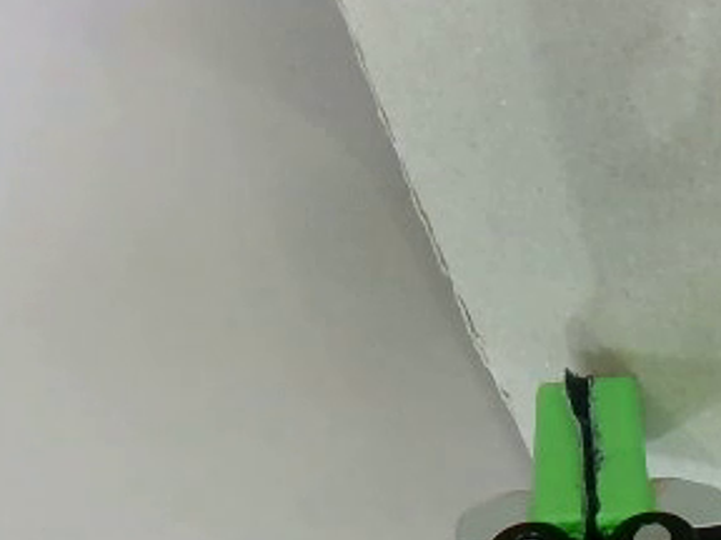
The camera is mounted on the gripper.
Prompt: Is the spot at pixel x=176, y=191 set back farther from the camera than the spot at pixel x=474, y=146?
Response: yes

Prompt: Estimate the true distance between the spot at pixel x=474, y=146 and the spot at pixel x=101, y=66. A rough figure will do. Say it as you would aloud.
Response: one hundred thirteen millimetres

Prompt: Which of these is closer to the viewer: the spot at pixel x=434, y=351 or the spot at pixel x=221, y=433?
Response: the spot at pixel x=434, y=351

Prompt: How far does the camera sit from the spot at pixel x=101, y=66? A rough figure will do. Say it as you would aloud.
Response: two hundred six millimetres

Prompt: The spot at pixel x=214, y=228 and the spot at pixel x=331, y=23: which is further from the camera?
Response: the spot at pixel x=214, y=228

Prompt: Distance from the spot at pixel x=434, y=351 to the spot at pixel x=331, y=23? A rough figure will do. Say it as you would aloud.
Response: eighty-eight millimetres

